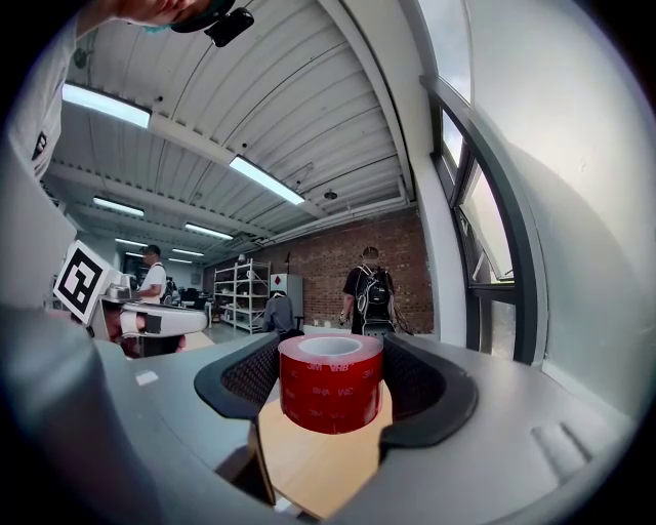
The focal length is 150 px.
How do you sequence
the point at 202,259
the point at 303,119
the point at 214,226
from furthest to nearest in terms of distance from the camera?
the point at 202,259
the point at 214,226
the point at 303,119

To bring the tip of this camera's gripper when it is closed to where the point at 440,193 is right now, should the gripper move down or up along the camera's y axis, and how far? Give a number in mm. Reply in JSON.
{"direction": "up", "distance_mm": 746}

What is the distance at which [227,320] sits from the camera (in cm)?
451.6

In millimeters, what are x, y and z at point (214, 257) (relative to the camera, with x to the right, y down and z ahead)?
(-4680, -54, 5456)

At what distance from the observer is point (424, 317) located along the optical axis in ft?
7.220

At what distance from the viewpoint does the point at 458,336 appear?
3.594 feet

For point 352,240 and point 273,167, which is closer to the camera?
point 273,167

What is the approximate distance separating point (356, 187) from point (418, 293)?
212.2cm

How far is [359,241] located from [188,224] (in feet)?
12.561

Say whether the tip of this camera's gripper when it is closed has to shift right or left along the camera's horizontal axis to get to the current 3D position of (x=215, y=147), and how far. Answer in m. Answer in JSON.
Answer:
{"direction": "left", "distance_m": 1.373}

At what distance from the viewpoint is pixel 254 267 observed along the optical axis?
4.249 metres

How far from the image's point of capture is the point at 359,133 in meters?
1.535

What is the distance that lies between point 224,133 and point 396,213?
2902mm

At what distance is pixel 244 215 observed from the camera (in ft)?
11.156

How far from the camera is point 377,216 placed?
2.896 meters

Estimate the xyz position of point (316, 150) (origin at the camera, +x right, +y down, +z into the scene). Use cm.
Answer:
(-18.2, -142.5, 178.1)

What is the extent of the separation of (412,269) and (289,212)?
280.7 cm

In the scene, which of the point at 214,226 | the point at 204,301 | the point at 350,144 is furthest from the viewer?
the point at 214,226

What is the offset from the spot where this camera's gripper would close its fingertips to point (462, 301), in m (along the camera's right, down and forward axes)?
(1.216, 0.337, 1.029)

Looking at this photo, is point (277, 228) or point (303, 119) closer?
point (303, 119)

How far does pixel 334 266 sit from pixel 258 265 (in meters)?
2.303

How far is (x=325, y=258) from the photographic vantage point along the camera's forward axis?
3.393 meters

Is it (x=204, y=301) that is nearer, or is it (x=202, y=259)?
(x=204, y=301)

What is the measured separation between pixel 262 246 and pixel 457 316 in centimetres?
479.5

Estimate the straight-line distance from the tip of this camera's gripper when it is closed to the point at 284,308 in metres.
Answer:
2.751

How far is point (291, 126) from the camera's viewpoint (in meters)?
1.397

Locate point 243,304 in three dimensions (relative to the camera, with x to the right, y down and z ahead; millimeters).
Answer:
(-2720, 1408, 4405)
